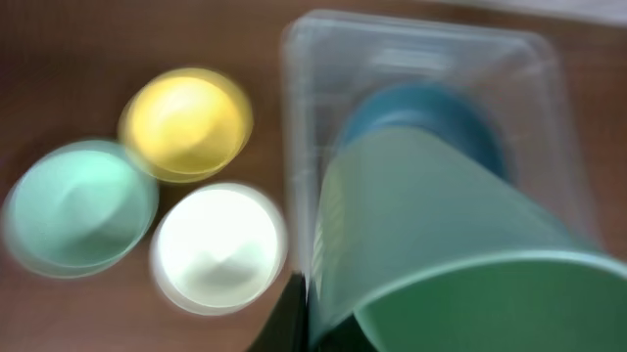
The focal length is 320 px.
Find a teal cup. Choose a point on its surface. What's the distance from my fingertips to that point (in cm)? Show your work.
Where the fingertips would meet: at (311, 289), depth ≈ 9.5 cm
Teal cup: at (81, 200), depth ≈ 33.5 cm
Forward = object depth − fingertip depth = 33.5 − 9.5 = 24.0 cm
Right of the fingertips ≈ -24.7 cm
Down from the fingertips ≈ -0.8 cm
Total distance = √(forward² + right² + down²) = √(24.0² + (-24.7)² + (-0.8)²) = 34.4 cm
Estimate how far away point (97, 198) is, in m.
0.339
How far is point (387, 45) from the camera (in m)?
0.322
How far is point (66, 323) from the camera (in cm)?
30.9
